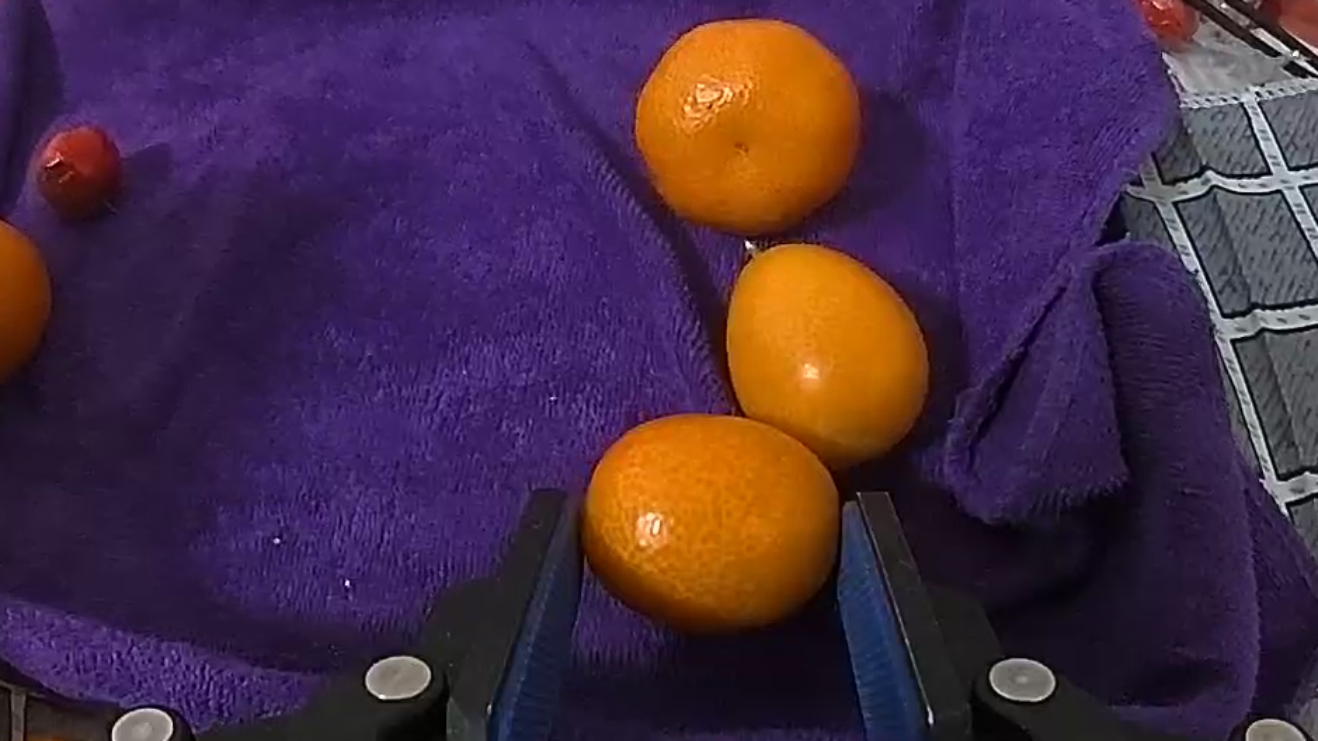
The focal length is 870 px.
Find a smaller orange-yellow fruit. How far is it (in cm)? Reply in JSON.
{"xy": [821, 345], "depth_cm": 13.1}
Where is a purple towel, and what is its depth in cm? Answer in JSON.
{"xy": [385, 282], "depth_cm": 17.2}
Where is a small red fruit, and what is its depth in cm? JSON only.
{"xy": [80, 169], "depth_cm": 17.8}
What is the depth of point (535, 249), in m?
0.17
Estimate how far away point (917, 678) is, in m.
0.08
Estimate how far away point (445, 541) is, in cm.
13.9
